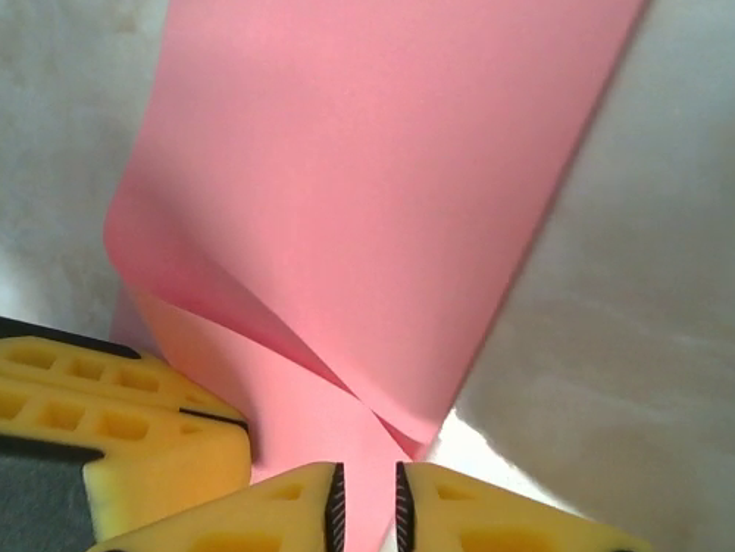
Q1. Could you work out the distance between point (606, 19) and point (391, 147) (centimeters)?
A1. 3.9 centimeters

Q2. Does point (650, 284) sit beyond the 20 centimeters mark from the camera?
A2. no

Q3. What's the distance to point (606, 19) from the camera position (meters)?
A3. 0.080 meters

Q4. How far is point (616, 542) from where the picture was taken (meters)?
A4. 0.065 meters

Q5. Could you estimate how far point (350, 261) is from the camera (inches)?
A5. 4.4 inches

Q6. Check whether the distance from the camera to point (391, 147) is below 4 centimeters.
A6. no

